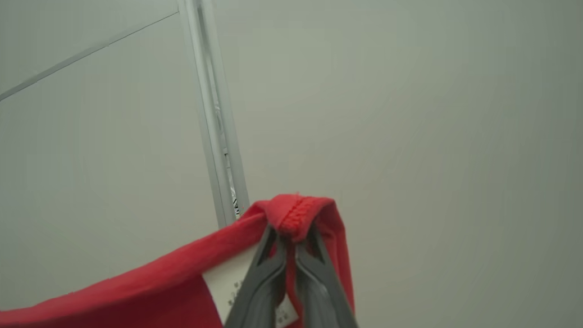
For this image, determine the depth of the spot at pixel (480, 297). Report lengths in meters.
I'd say 0.422 m.
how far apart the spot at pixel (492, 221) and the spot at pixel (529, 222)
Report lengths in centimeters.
I get 5.2 cm.
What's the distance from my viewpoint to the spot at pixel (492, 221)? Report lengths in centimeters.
The depth is 43.2 cm.
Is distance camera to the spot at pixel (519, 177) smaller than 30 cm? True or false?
False
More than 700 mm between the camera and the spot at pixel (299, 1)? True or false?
False
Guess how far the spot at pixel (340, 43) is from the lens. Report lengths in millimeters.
Maybe 526 mm.
